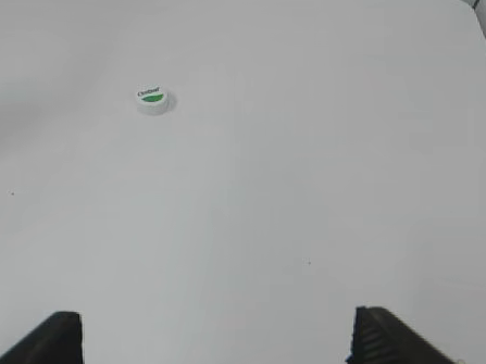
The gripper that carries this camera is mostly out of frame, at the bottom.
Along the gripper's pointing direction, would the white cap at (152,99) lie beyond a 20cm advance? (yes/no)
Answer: yes
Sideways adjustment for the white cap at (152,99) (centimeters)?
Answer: left by 5.6
